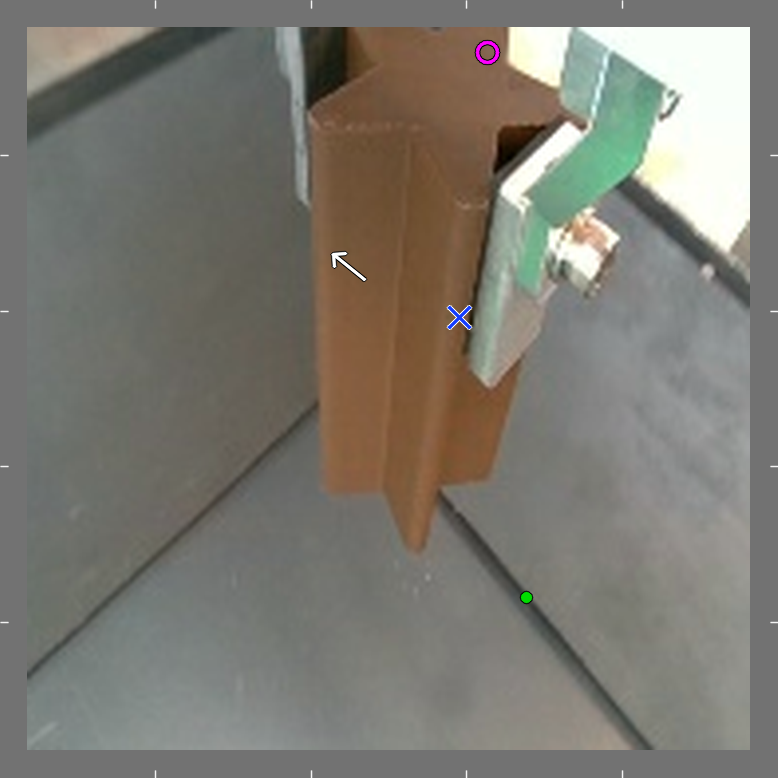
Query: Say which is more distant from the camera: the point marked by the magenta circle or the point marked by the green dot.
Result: Of the two, the point marked by the magenta circle and the point marked by the green dot, the farther is the point marked by the green dot.
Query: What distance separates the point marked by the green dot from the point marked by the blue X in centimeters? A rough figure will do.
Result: The distance from the point marked by the green dot to the point marked by the blue X is 35 centimetres.
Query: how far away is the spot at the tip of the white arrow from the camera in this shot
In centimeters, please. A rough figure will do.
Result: From the viewpoint of this photo, the spot at the tip of the white arrow is 13 centimetres away.
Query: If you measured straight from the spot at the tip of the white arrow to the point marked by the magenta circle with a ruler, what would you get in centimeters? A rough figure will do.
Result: As the crow flies, the spot at the tip of the white arrow to the point marked by the magenta circle is 5 centimetres.
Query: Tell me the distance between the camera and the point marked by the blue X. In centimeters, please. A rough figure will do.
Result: In camera coordinates, the point marked by the blue X has a depth of 13 centimetres.
